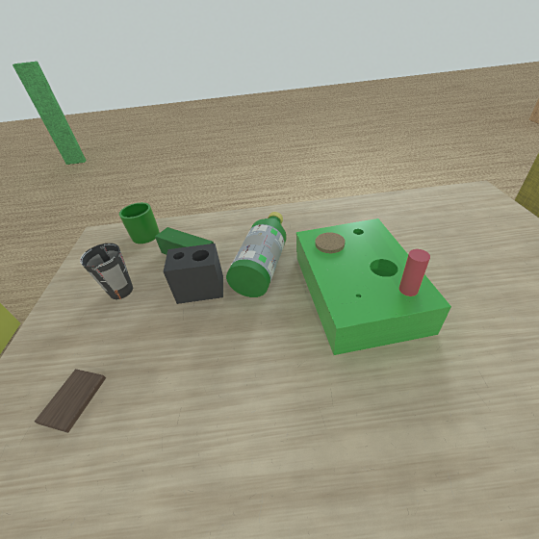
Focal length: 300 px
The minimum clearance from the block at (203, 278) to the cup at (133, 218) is 16cm.
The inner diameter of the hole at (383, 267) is 4cm.
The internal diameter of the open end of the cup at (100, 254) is 6cm.
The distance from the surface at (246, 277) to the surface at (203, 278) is 7cm.
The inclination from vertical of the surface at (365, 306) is 90 degrees.
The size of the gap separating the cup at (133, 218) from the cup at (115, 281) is 11cm.
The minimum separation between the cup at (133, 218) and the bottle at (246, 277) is 22cm.
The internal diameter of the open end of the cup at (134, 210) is 5cm.
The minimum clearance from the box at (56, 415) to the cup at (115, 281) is 13cm.
